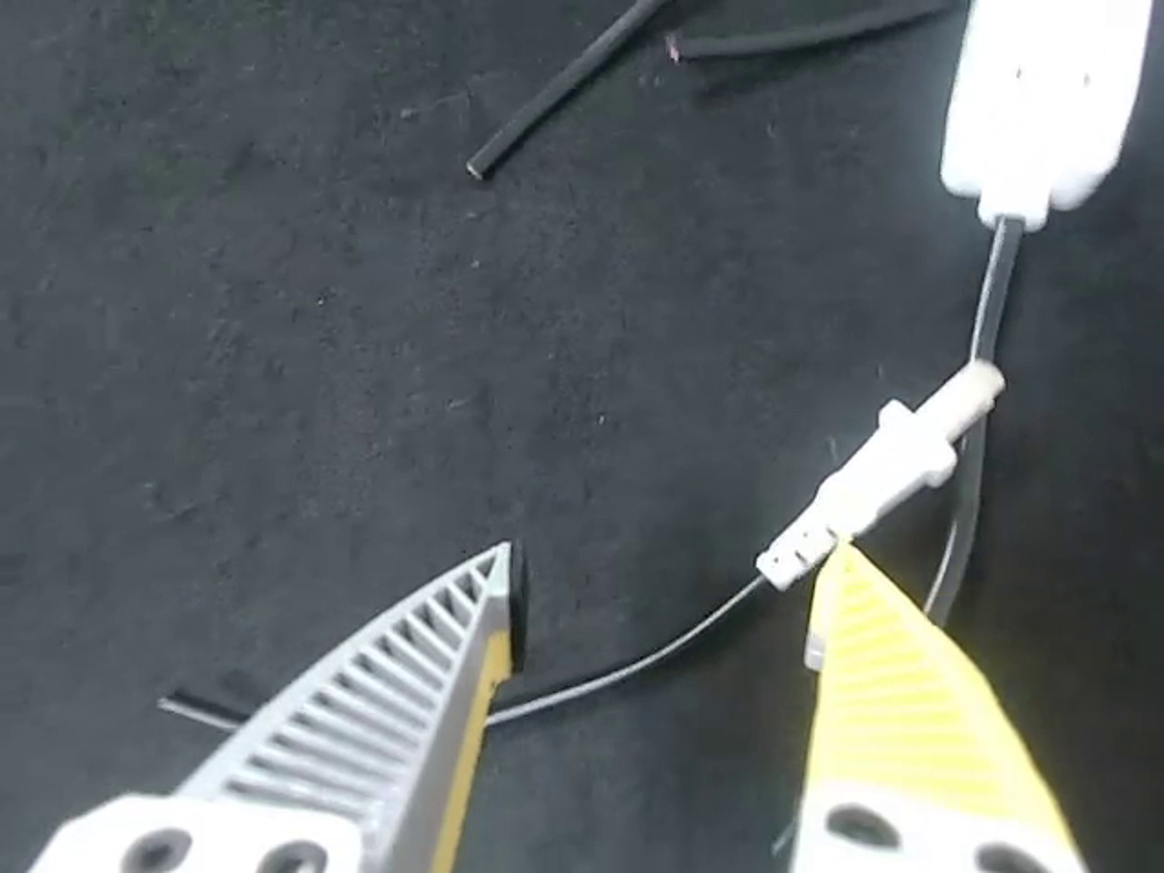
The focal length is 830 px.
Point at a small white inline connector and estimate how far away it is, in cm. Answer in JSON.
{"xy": [883, 477], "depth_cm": 14.9}
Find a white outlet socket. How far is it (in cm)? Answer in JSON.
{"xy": [1033, 91], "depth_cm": 15.7}
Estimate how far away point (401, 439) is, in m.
0.181
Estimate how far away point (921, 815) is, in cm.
7.3
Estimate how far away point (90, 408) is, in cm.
19.9
